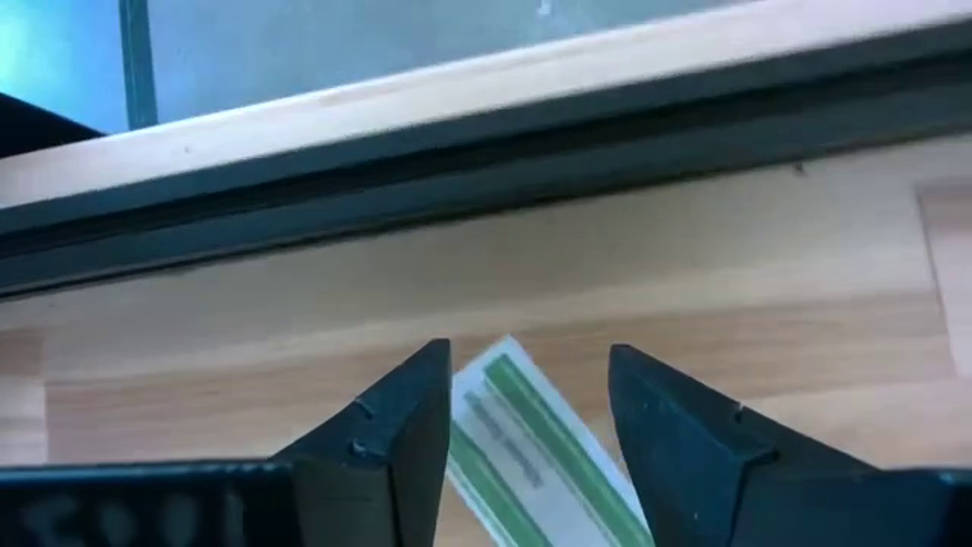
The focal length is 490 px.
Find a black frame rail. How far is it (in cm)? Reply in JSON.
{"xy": [486, 145], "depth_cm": 11.0}
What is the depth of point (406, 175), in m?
0.113
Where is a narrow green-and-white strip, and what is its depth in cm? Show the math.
Pixel: (523, 447)
Opposite edges: (478, 518), (589, 432)
Size in pixels = √((589 - 478)² + (518 - 432)²) = 140 px
True size ≈ 3.5 cm
Distance from the camera = focal length · true size / size in pixels = 490 · 3.5 / 140 = 12.2 cm
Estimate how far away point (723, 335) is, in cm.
11.6
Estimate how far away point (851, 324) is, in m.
0.113
